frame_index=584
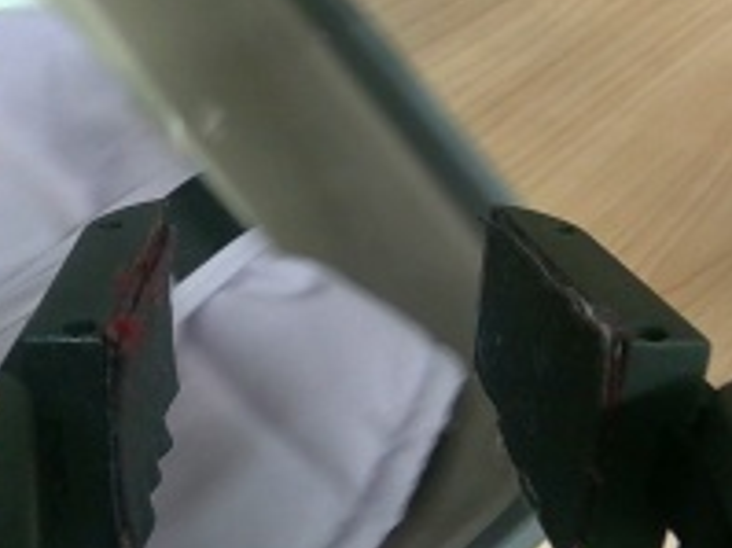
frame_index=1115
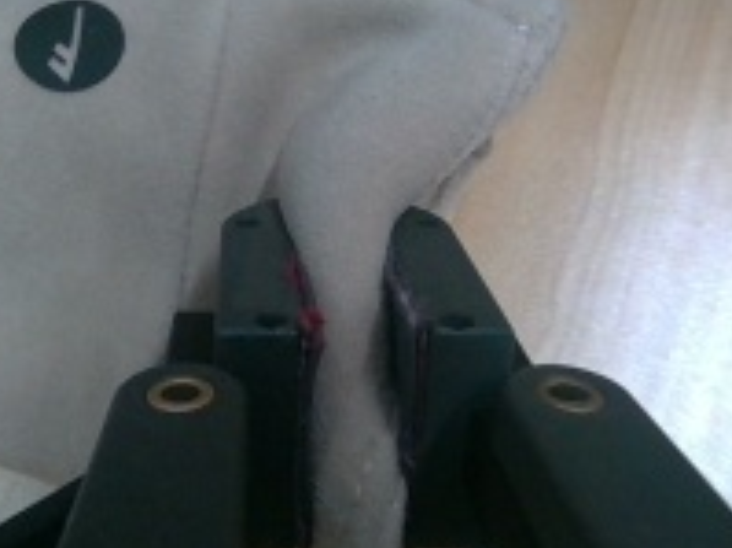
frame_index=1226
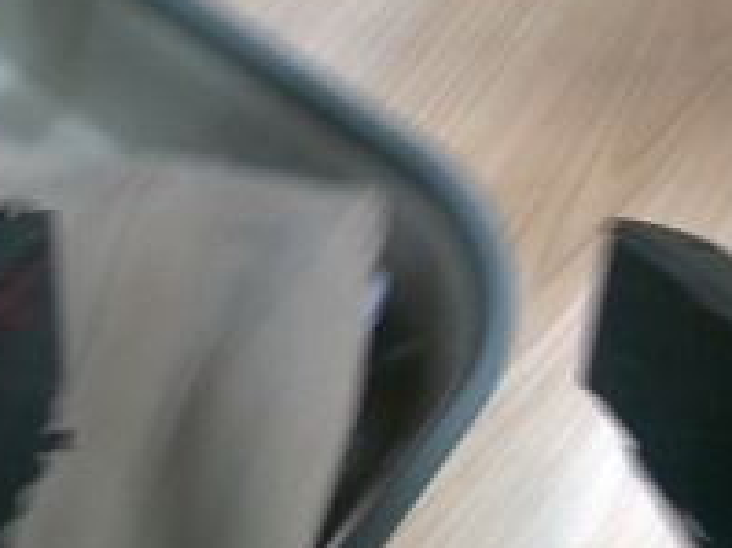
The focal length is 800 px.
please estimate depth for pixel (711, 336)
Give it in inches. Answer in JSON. {"estimate_in": 3.2}
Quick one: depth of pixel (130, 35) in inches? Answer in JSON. {"estimate_in": 7.4}
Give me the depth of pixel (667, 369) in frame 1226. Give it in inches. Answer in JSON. {"estimate_in": 3.5}
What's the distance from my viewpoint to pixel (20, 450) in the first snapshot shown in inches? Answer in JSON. {"estimate_in": 2.3}
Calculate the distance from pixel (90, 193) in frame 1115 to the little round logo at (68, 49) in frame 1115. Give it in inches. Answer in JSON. {"estimate_in": 1.1}
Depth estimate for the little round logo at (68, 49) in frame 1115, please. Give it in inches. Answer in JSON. {"estimate_in": 5.2}
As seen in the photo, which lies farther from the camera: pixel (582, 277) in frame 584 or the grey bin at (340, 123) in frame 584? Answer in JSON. {"estimate": "grey bin at (340, 123) in frame 584"}
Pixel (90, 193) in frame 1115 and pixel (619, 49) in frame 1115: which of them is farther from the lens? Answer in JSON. {"estimate": "pixel (619, 49) in frame 1115"}
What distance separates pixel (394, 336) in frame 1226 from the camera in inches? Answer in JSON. {"estimate_in": 7.8}
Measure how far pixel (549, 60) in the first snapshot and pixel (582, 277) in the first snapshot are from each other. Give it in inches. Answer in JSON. {"estimate_in": 8.7}
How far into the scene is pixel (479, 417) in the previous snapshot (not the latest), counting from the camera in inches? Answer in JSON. {"estimate_in": 3.1}
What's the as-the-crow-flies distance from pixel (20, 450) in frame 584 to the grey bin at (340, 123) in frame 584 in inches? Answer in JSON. {"estimate_in": 5.0}
